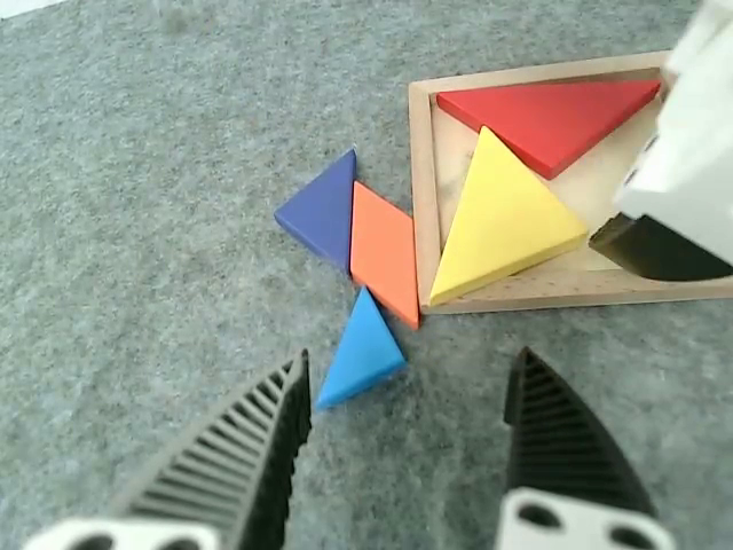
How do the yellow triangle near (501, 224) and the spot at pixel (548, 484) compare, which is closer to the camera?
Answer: The spot at pixel (548, 484)
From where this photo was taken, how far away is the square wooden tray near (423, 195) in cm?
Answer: 21.7 cm
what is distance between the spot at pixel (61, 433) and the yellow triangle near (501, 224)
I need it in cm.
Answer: 18.4 cm
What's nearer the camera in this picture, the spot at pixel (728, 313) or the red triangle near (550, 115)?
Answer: The spot at pixel (728, 313)
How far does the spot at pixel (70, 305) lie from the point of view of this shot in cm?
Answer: 22.4 cm
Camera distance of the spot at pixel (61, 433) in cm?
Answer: 19.5 cm
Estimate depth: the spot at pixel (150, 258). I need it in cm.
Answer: 23.0 cm
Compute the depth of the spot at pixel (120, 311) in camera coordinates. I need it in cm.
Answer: 21.8 cm
